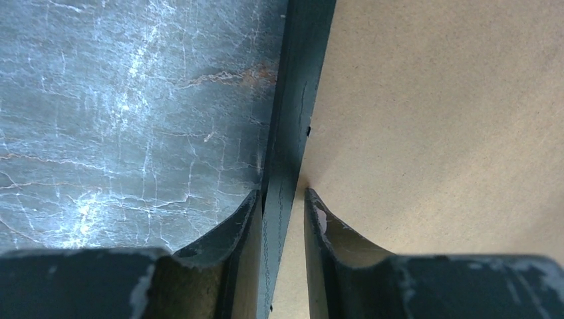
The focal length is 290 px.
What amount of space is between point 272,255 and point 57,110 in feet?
0.436

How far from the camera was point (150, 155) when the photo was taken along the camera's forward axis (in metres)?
0.137

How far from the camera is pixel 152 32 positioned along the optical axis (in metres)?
0.111

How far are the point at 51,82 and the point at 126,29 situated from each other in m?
0.038

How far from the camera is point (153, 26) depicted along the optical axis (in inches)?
4.34

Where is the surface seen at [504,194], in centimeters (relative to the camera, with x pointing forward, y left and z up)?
(19.2, -14.7, -2.3)

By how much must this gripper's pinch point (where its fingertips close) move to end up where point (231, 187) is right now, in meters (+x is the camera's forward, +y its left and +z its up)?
(0.004, 0.028, 0.004)

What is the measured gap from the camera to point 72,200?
14.1 centimetres

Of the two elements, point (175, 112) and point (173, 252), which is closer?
point (175, 112)

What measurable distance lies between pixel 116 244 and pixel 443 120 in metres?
0.192

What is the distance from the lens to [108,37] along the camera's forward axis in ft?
0.359

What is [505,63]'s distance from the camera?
5.61 inches

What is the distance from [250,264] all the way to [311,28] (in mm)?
94

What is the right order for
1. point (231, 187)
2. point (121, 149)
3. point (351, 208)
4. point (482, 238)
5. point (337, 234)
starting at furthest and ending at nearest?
point (482, 238), point (351, 208), point (231, 187), point (121, 149), point (337, 234)

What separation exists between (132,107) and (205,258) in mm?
87

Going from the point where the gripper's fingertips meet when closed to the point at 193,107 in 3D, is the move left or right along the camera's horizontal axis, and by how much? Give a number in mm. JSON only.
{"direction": "left", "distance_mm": 40}

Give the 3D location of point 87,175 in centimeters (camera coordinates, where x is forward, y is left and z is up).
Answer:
(13.6, 9.5, -0.7)

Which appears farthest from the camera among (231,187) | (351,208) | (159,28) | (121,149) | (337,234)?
(351,208)

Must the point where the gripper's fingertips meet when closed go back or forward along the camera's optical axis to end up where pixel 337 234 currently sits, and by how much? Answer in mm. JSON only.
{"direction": "back", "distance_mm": 62}

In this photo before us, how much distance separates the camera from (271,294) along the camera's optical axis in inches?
7.93

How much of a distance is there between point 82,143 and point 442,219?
214 mm

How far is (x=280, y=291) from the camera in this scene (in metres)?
0.204

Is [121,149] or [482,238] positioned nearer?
[121,149]

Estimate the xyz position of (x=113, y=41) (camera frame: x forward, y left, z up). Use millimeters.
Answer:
(110, 67, 46)

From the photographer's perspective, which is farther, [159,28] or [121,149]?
[121,149]

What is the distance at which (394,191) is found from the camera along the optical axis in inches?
6.84

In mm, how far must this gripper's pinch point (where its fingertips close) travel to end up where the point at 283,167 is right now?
15
